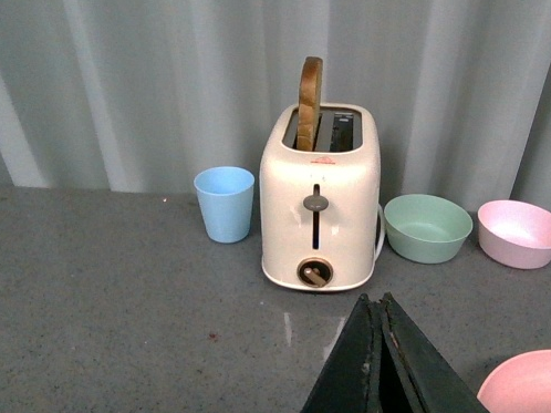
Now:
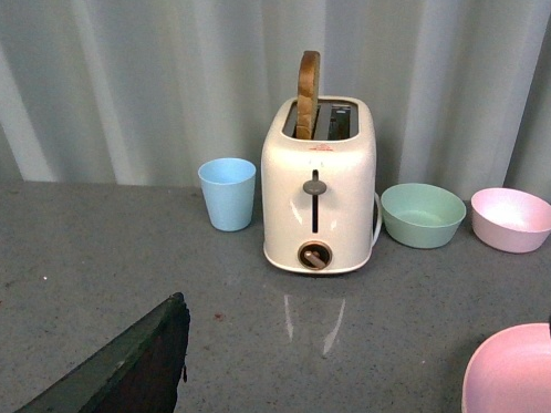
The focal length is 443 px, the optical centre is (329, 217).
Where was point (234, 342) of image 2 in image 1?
[228, 365]
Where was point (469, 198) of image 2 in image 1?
[475, 210]
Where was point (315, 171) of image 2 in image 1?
[317, 185]
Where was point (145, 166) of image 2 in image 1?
[140, 172]
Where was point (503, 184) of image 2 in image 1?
[511, 195]
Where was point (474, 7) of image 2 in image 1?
[483, 12]
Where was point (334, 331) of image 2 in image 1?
hidden
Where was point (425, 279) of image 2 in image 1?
[429, 297]
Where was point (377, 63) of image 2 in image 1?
[382, 70]
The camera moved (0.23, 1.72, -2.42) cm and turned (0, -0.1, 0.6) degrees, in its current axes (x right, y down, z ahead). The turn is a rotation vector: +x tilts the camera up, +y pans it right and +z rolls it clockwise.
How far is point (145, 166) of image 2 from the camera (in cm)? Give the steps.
Same point in image 1: (140, 172)
Lens distortion: small
Corrected for the turn = (140, 172) rotated by (0, 0.1, -0.6) degrees = (140, 174)
Parallax in y = 174 − 166 = 8 px, too small to triangulate
Depth by eye ≈ 72.8 cm
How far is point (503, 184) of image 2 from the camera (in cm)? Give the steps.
Same point in image 1: (511, 195)
Lens distortion: small
Corrected for the turn = (511, 195) rotated by (0, 0.1, -0.6) degrees = (512, 193)
Parallax in x = 512 − 503 = 9 px, too small to triangulate
Depth by eye ≈ 74.6 cm
